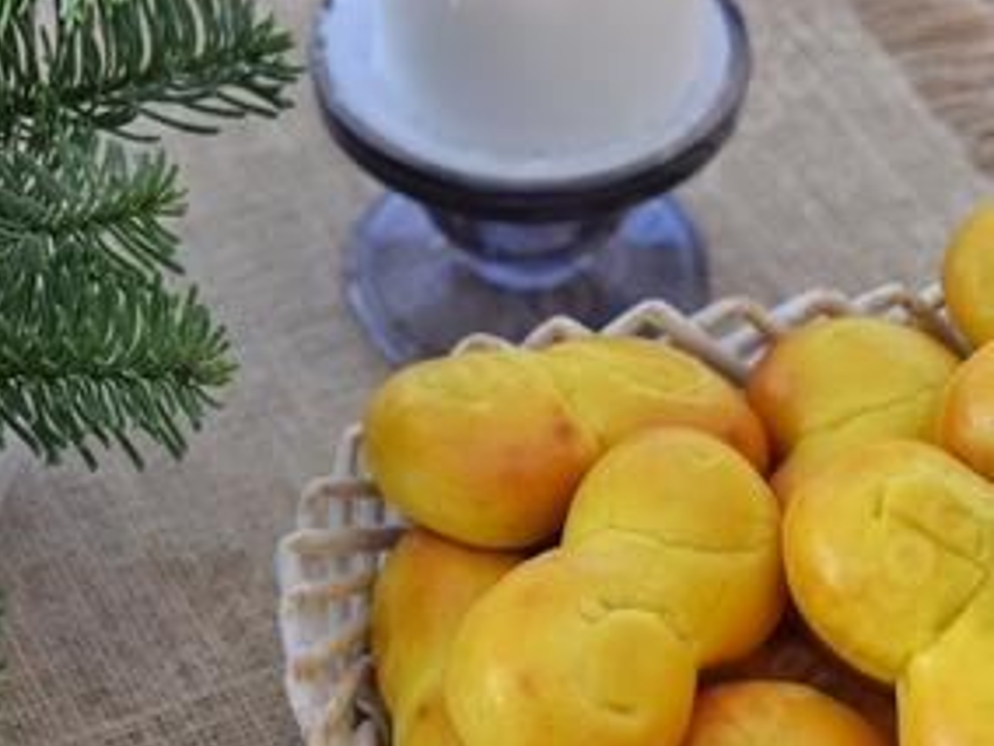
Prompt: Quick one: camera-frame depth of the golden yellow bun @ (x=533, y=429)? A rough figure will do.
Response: ~24 inches

